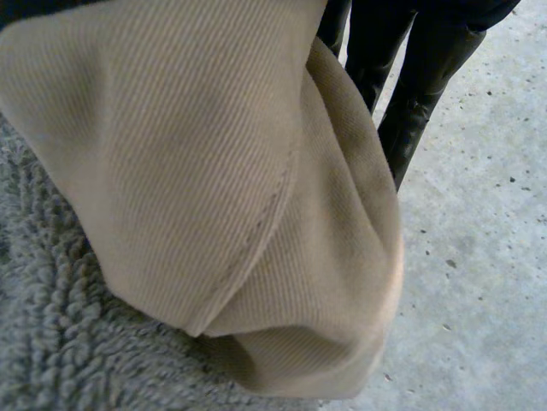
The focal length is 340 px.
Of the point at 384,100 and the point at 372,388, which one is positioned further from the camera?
the point at 384,100

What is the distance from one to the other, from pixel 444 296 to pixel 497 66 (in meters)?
0.35

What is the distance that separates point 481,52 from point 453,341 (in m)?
0.42

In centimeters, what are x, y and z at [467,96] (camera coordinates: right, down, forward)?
(28.8, -15.6, 49.0)

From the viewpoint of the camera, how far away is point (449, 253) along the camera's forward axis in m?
0.44

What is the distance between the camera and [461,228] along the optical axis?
44.8 cm

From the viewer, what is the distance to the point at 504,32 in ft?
1.65

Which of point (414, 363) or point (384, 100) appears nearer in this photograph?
point (414, 363)

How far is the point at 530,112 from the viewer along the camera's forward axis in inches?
18.51

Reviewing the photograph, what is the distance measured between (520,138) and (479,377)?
32.1cm

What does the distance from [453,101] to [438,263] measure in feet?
0.78

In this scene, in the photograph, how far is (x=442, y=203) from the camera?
18.10 inches

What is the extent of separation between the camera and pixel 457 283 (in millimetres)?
433

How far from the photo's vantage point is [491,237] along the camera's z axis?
0.44 meters

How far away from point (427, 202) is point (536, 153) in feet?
0.53

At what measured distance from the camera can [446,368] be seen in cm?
41.3

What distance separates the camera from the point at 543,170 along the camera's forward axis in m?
0.45

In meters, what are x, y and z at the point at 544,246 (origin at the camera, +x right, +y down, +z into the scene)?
(0.350, 0.055, 0.427)

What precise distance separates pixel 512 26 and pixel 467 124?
0.574 feet

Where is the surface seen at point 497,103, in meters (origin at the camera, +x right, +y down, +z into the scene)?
(0.327, -0.143, 0.480)
